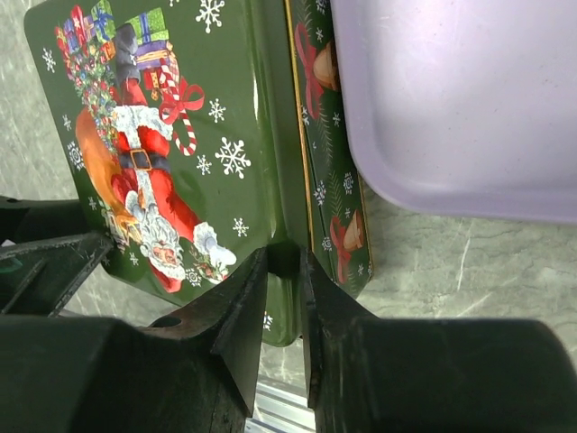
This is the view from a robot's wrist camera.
pixel column 247, row 208 distance from viewpoint: 15 cm
pixel column 552, row 228 observed depth: 15 cm
pixel column 295, row 357 → pixel column 409, row 145 length: 20 cm
